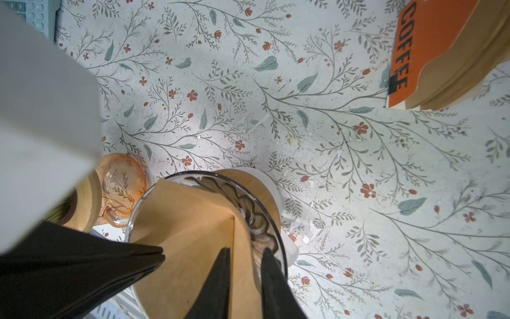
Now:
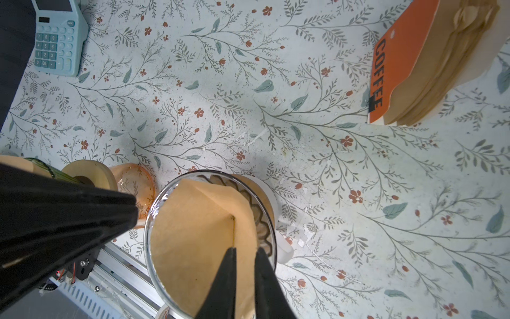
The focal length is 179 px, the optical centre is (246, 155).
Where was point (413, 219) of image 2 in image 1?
[431, 216]
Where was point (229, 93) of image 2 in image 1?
[226, 73]
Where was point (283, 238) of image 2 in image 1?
[287, 235]
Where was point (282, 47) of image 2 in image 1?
[288, 16]
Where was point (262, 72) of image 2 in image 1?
[264, 47]
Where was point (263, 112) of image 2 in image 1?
[265, 94]
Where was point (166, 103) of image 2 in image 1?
[155, 84]
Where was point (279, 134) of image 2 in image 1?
[284, 120]
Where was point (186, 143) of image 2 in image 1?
[178, 130]
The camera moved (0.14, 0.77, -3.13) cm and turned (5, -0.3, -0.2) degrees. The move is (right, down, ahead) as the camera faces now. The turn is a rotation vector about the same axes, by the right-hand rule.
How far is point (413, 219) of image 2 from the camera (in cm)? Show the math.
Same point in image 1: (431, 216)
Lens distortion: small
Without the rotation = (431, 216) rotated by (-5, 0.3, 0.2) degrees = (439, 235)
Disparity in x = 439 - 413 = 26 px
Pixels from centre = 439 - 246 = 193 px
Depth = (focal length * move right - pixels from centre * move ahead) / disparity = (179 * 0.14 - 193 * (-3.13)) / 26 = (25.06 - (-604.09)) / 26 = 629.15 / 26 = 24.2 cm
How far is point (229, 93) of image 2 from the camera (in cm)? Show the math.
Same point in image 1: (226, 73)
Lens distortion: small
Without the rotation = (226, 73) rotated by (-5, 0.3, 0.2) degrees = (228, 91)
Disparity in y = 91 - 93 = -2 px, too small to triangulate
Depth ~ 31.0 cm
